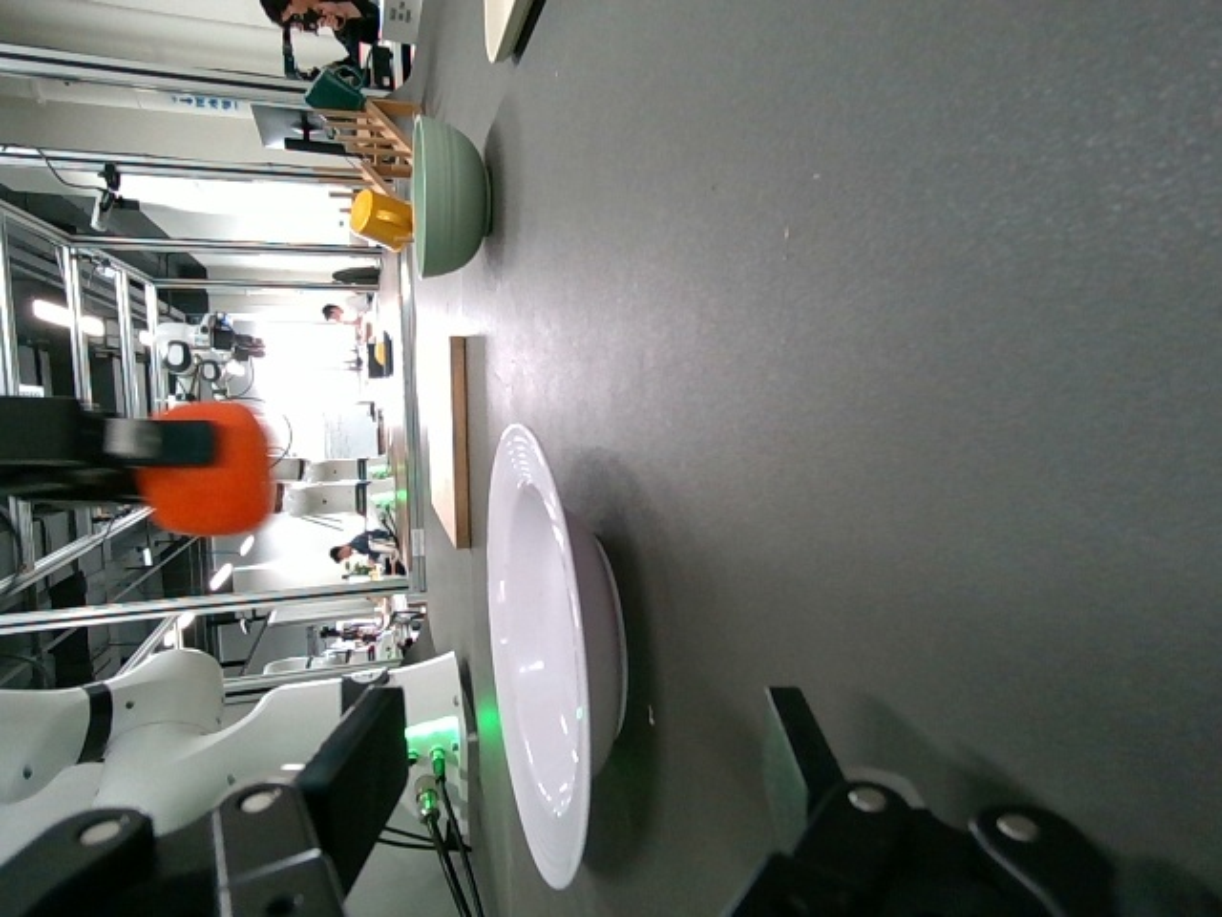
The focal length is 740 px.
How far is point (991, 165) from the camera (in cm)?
13.2
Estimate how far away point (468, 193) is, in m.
0.594
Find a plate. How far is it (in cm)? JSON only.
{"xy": [562, 744], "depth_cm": 37.9}
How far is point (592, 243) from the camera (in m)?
0.354
